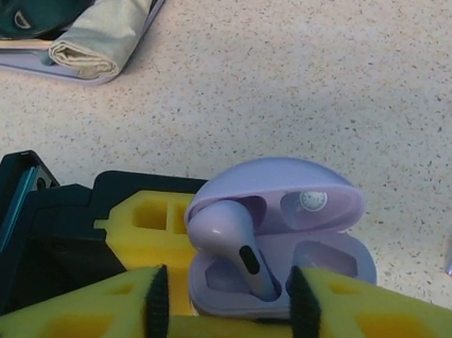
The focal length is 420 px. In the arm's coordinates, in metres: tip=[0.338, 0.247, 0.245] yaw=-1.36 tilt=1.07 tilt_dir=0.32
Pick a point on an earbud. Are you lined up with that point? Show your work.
Earbud: at (220, 231)
Spot straight below the gripper: (238, 299)
Error right in the picture ≈ -0.003 m
Error up in the picture ≈ 0.014 m
Picture right, in the arm's axes = (cos(yaw), sin(yaw)) = (cos(-1.36), sin(-1.36)) = (0.209, -0.978)
Picture up, in the arm's axes = (-sin(yaw), cos(yaw)) = (0.978, 0.209)
Move = error right × picture right + error up × picture up = -0.003 × (0.209, -0.978) + 0.014 × (0.978, 0.209) = (0.013, 0.006) m
New position = tip + move = (0.338, 0.247) + (0.013, 0.006) = (0.351, 0.253) m
Distance to move = √(0.013² + 0.006²) = 0.014 m
Lined up (within 0.02 m)? 0.014 < 0.02, so yes
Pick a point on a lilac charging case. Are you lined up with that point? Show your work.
Lilac charging case: at (296, 236)
Spot straight below the gripper: (238, 299)
Error right in the picture ≈ 0.015 m
Error up in the picture ≈ 0.016 m
Picture right, in the arm's axes = (cos(yaw), sin(yaw)) = (cos(-1.36), sin(-1.36)) = (0.209, -0.978)
Picture up, in the arm's axes = (-sin(yaw), cos(yaw)) = (0.978, 0.209)
Move = error right × picture right + error up × picture up = 0.015 × (0.209, -0.978) + 0.016 × (0.978, 0.209) = (0.019, -0.011) m
New position = tip + move = (0.338, 0.247) + (0.019, -0.011) = (0.357, 0.236) m
Distance to move = √(0.019² + (-0.011)²) = 0.022 m
Lined up (within 0.02 m)? 0.022 ≥ 0.02, so no
